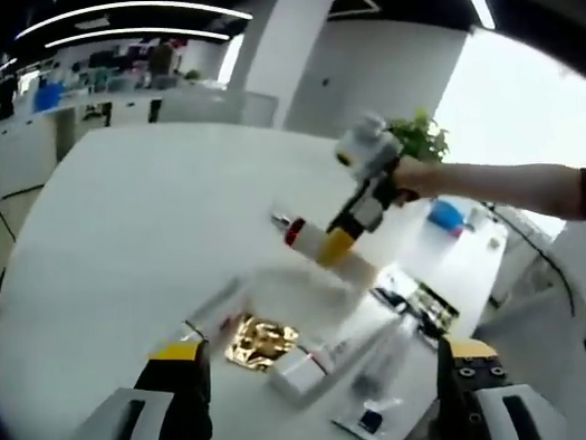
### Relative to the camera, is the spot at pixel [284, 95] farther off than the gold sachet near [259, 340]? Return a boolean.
True

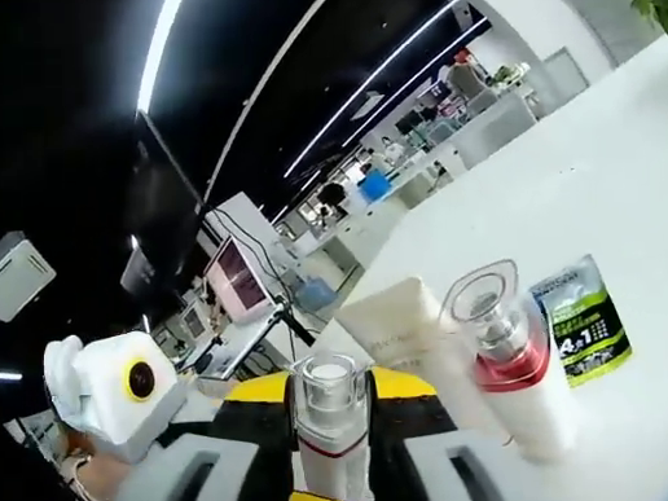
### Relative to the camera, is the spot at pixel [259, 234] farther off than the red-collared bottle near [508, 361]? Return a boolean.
True

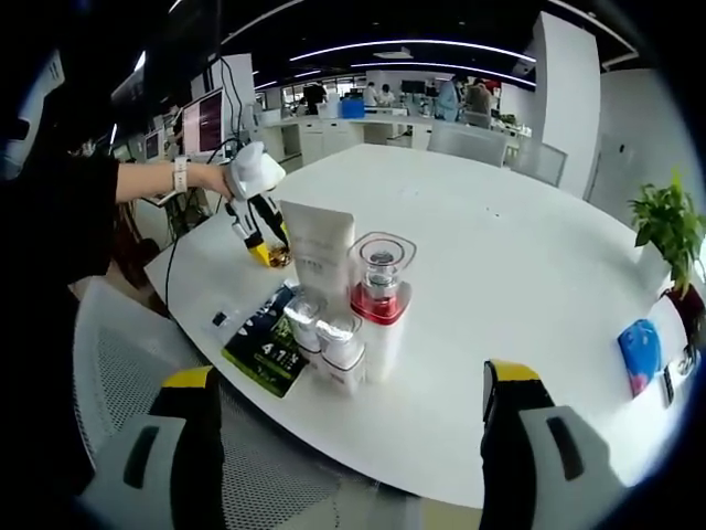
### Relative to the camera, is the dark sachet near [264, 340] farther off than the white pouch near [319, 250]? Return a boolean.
True

